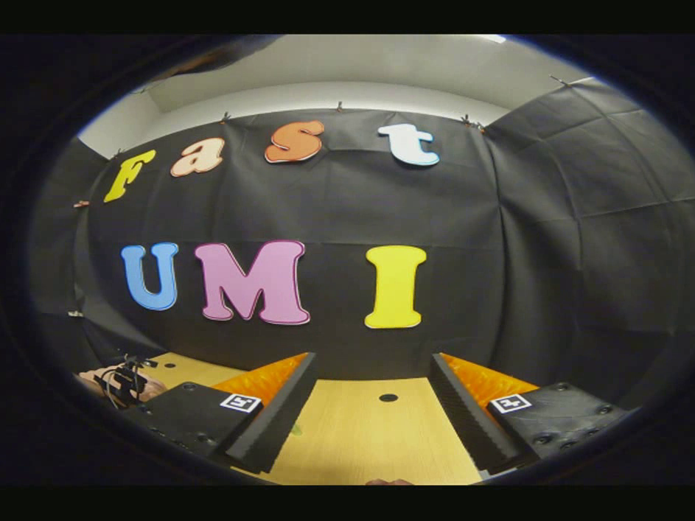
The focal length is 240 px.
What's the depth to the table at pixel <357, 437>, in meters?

That's 0.435 meters.

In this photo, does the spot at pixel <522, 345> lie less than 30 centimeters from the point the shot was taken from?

Nope.

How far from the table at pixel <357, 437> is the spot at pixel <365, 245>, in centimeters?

That's roughly 61.6 centimeters.

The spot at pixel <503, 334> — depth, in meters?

Around 0.630 meters.

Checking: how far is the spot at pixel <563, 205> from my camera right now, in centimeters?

Close to 43.3 centimeters.

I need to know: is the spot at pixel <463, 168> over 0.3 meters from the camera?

Yep.

